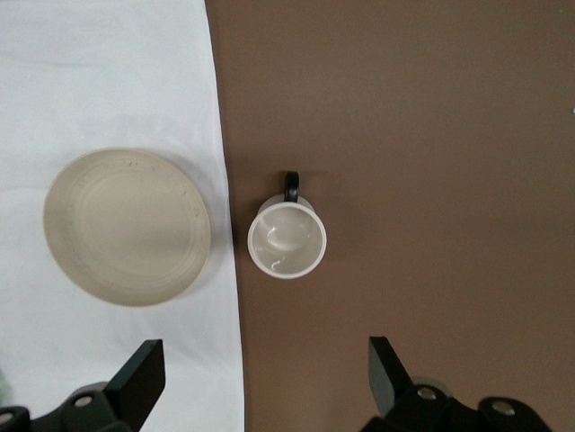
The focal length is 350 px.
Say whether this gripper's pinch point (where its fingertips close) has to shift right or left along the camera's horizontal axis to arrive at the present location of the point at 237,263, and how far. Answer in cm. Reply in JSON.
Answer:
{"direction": "left", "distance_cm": 6.6}

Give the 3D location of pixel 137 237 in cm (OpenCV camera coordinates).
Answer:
(-21.9, 2.8, 49.7)

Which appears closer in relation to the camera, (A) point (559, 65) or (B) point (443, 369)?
(A) point (559, 65)

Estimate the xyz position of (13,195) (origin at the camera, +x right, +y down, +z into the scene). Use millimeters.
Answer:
(-387, -30, 483)

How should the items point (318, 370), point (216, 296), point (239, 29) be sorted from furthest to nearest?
point (318, 370) → point (216, 296) → point (239, 29)

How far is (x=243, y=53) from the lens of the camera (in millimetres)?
445

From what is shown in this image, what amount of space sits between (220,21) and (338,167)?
0.791 feet

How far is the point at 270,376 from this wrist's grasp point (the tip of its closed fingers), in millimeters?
449

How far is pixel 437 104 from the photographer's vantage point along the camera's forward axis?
1.521ft

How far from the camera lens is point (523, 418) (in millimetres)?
91

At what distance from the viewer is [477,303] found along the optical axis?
53.8 cm

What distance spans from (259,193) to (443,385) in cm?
44.1

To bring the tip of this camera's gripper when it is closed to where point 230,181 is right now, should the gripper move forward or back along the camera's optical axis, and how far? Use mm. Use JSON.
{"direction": "forward", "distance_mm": 323}

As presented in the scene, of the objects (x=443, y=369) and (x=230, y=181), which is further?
(x=443, y=369)

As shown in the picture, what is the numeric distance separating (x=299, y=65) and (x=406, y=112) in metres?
0.156

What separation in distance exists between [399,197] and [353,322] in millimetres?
207

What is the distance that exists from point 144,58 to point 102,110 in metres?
0.088

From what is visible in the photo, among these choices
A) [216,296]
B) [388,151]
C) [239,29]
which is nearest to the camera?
[239,29]

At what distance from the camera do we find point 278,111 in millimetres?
464

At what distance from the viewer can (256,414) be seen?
583 mm

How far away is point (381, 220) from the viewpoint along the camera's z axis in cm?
50.3

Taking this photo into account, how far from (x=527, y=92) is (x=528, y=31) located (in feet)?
0.246

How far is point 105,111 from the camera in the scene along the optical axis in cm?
45.8

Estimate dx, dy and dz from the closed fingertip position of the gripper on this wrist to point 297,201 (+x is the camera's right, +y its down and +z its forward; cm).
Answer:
(2.2, -8.1, 30.0)

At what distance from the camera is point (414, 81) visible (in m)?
0.456

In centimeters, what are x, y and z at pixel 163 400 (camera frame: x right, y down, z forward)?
(-20.7, 30.0, 56.8)
